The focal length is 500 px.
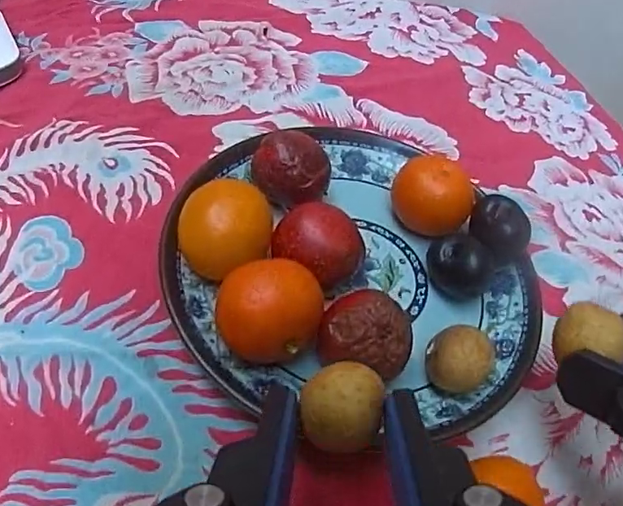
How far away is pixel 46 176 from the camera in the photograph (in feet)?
0.651

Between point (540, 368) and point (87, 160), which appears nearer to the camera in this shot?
point (540, 368)

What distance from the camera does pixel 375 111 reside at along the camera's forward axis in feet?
0.906

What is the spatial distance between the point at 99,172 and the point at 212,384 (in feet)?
0.366

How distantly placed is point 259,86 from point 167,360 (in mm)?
172

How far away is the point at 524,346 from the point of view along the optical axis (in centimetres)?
17.2

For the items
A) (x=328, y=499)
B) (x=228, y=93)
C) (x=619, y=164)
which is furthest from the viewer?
(x=619, y=164)

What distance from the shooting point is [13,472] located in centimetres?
12.4

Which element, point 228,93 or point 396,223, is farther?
point 228,93

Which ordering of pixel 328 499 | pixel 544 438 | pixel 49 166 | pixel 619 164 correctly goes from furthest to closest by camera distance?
pixel 619 164
pixel 49 166
pixel 544 438
pixel 328 499

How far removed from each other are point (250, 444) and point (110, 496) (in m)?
0.067

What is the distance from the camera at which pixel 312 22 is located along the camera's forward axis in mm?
335

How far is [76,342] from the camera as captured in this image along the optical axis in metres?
0.155

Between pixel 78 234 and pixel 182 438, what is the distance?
9.4 centimetres

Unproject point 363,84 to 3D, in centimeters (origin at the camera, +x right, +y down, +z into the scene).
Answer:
(3.1, -10.4, 29.2)

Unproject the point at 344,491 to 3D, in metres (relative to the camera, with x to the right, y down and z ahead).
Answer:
(0.010, 0.074, 0.142)

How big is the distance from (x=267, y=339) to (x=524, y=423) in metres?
0.103

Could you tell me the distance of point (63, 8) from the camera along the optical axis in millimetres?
297

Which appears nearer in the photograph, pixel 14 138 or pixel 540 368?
pixel 540 368

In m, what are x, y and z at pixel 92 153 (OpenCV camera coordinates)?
(-0.103, -0.047, 0.215)

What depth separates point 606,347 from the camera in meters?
0.131

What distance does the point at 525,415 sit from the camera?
16.9 cm

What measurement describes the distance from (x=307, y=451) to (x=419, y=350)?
5.6 centimetres
